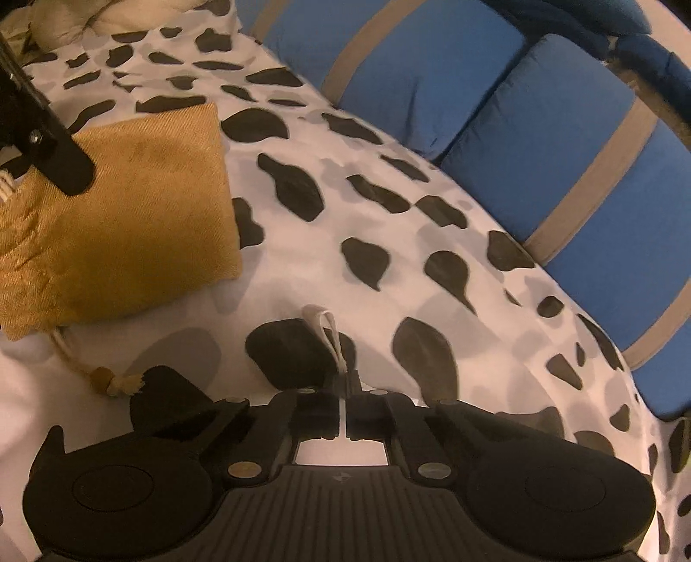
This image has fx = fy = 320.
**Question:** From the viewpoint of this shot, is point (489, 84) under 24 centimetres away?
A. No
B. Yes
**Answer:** A.

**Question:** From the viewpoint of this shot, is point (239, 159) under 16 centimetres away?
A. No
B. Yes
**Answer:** A.

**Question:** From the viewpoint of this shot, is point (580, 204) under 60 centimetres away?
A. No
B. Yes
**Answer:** B.

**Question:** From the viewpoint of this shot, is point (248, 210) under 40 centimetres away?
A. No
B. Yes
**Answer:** B.

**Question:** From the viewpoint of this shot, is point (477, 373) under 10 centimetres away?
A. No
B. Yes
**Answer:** A.

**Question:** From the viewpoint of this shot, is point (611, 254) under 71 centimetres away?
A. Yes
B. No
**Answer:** A.

